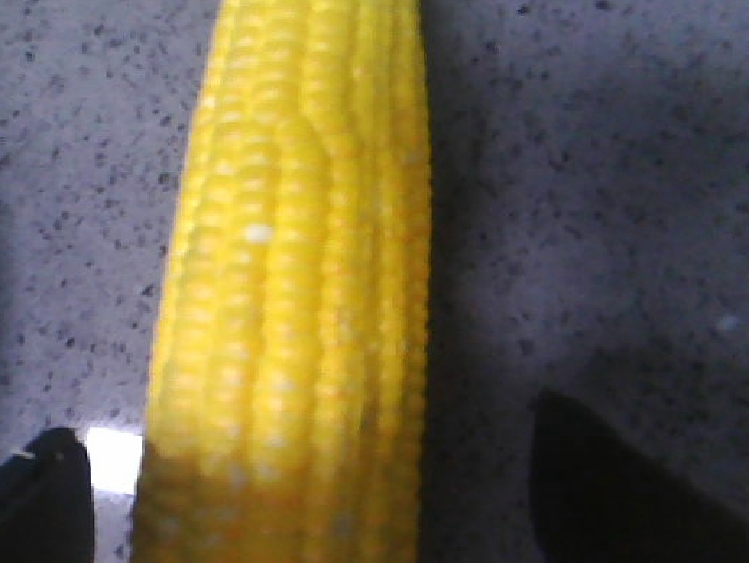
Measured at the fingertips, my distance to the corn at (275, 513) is 15 millimeters.
